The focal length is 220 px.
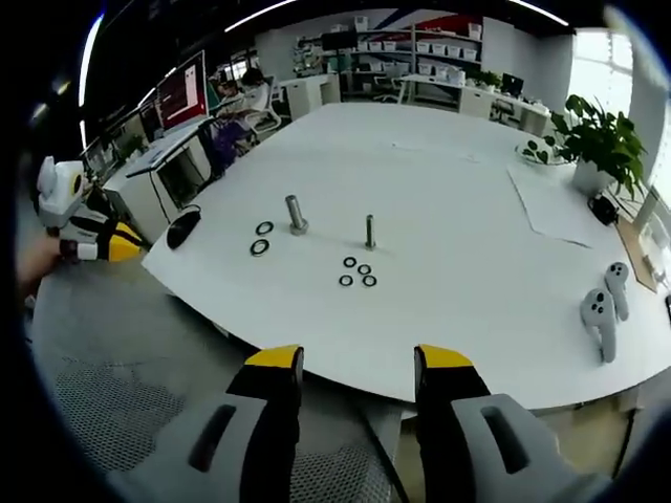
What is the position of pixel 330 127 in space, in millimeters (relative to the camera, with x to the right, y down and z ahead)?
(-69, -464, 735)

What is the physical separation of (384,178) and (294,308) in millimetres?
326

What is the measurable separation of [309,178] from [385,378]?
1.407ft

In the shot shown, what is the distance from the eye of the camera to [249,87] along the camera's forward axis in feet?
5.823

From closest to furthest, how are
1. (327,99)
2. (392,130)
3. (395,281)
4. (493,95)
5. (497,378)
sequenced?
1. (497,378)
2. (395,281)
3. (392,130)
4. (493,95)
5. (327,99)

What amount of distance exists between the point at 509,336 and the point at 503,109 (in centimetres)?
440.9

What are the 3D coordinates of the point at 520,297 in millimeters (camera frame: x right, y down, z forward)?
(248, 67, 246)

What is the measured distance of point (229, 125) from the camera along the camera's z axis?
6.030ft

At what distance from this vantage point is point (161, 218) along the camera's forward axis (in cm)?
155.7

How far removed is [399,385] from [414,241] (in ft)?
0.689

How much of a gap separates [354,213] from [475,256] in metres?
0.216

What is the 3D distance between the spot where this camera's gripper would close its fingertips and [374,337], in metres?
0.125

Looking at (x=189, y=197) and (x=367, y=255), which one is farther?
(x=189, y=197)

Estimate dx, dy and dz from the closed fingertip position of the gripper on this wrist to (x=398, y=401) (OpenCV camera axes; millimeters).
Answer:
(41, 104, 63)

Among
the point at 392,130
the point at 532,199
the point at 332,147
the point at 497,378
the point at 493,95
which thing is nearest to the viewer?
the point at 497,378

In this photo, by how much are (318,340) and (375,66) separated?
5603 millimetres

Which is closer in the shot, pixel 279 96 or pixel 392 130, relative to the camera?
pixel 392 130

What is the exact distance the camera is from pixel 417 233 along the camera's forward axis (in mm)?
342

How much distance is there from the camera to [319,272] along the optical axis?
1.019 ft

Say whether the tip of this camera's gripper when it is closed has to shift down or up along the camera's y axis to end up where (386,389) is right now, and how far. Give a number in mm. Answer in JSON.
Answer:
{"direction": "down", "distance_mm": 92}

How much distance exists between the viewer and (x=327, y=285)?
296 millimetres

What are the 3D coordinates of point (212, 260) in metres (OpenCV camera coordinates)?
(-0.249, 0.017, 0.348)

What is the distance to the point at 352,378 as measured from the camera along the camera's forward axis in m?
0.213

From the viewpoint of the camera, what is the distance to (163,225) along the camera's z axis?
159.2 cm

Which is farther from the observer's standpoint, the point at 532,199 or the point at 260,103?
the point at 260,103

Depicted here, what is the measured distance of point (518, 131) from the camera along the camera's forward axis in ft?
2.443

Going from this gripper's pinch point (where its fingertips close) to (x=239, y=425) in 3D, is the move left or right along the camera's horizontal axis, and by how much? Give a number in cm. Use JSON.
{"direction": "left", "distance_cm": 4.4}
